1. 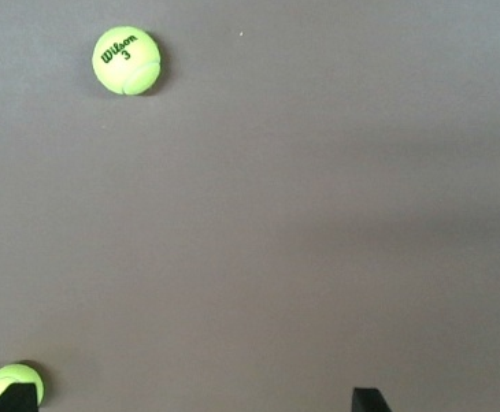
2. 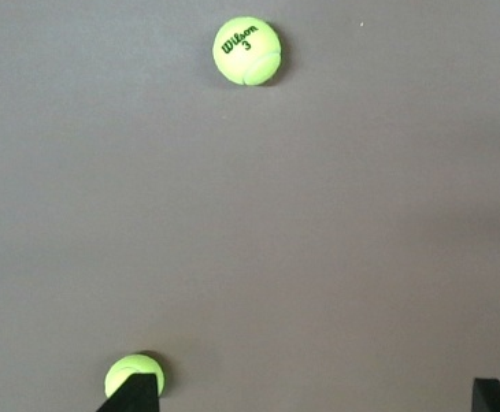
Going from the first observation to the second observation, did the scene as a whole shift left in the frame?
no
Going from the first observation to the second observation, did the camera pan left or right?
left
